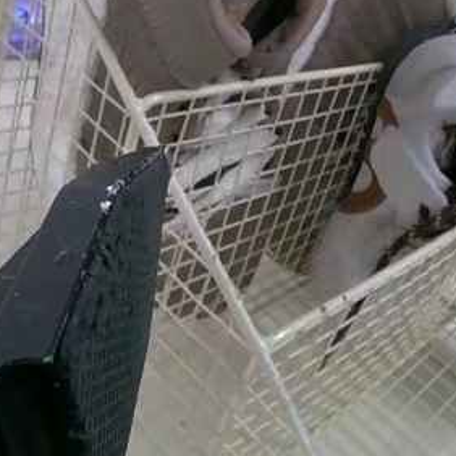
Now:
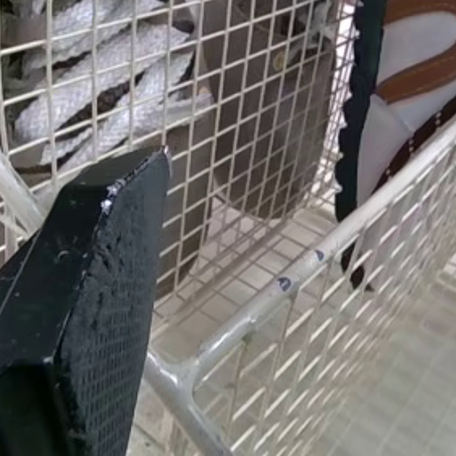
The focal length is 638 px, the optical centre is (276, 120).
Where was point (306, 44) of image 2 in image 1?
[352, 149]
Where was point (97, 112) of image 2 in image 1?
[213, 177]
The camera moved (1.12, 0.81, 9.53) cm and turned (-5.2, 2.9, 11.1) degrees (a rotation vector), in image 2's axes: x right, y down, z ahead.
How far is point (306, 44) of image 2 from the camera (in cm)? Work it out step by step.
Same point in image 1: (352, 149)
Lens distortion: small
With the camera's turn undone = (352, 149) rotated by (5.2, -2.9, -11.1) degrees = (318, 79)
Shift in y = 79 - 44 = 35 px
Pixels from centre = 79 - 120 = -41 px
Depth = (focal length * move down - pixels from centre * move ahead) / shift = (638 * 0.81 - (-41) * 9.53) / 35 = (516.78 - (-390.73)) / 35 = 907.51 / 35 = 25.9 cm
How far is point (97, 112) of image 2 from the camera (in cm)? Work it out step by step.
Same point in image 1: (213, 177)
Lens distortion: small
With the camera's turn undone = (213, 177) rotated by (5.2, -2.9, -11.1) degrees = (187, 134)
Shift in x = 187 - 97 = 90 px
Pixels from centre = 187 - 276 = -89 px
Depth = (focal length * move right - pixels from centre * move ahead) / shift = (638 * 1.12 - (-89) * 9.53) / 90 = (714.56 - (-848.17)) / 90 = 1562.73 / 90 = 17.4 cm
